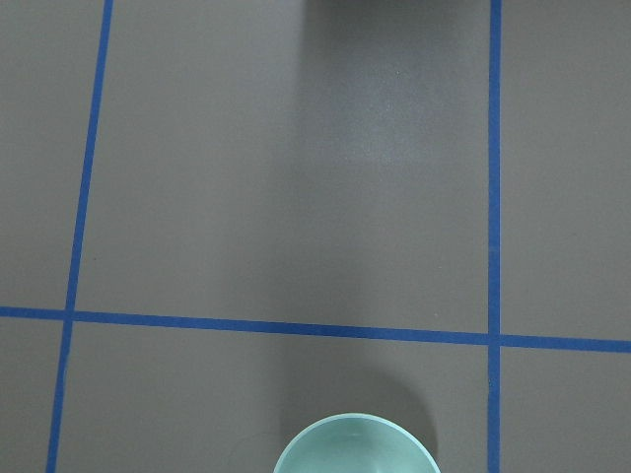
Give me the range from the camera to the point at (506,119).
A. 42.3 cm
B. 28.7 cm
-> A.
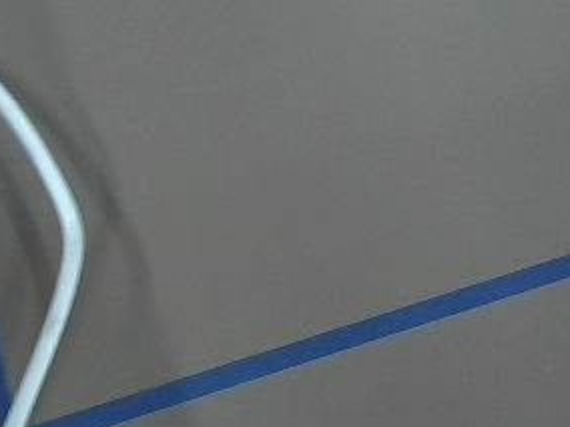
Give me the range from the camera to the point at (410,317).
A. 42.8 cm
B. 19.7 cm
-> A.
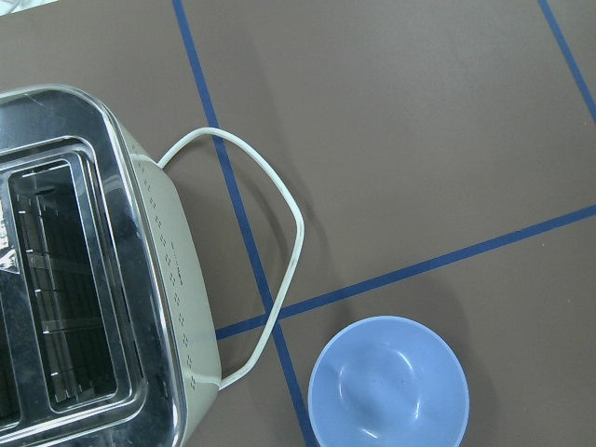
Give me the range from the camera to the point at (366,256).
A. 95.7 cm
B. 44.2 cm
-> B.
